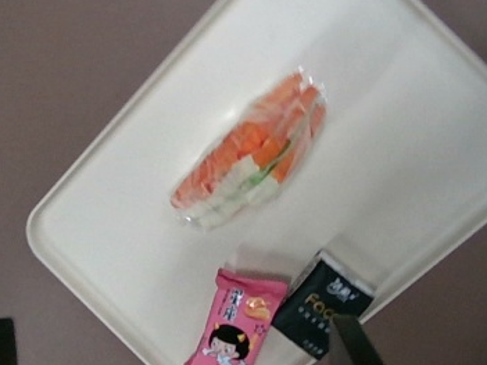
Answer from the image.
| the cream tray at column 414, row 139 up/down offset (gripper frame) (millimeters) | 19 up |
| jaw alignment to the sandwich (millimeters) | 35 to the right, 19 up |
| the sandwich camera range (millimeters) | 345 |
